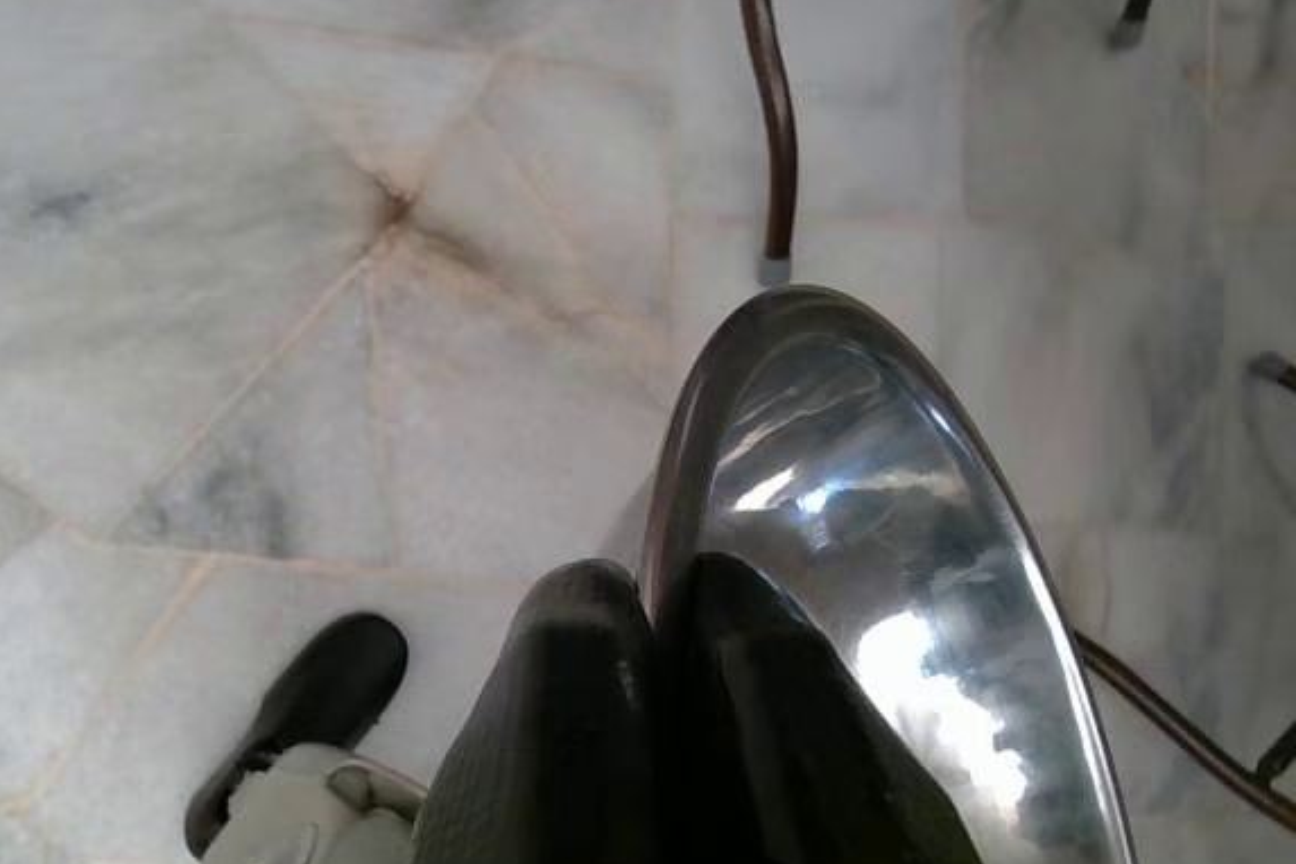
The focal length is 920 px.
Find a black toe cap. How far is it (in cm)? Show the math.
Pixel: (304, 702)
Endpoints: (190, 850), (393, 625)
Apparent size = √((393 − 190)² + (850 − 625)²) = 303 px
True size ≈ 19.5 cm
Distance = focal length × true size ÷ apparent size = 920 × 19.5 ÷ 303 = 59.2 cm
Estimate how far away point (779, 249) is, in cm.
72.4
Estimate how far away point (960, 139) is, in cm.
84.1
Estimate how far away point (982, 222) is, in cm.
84.8
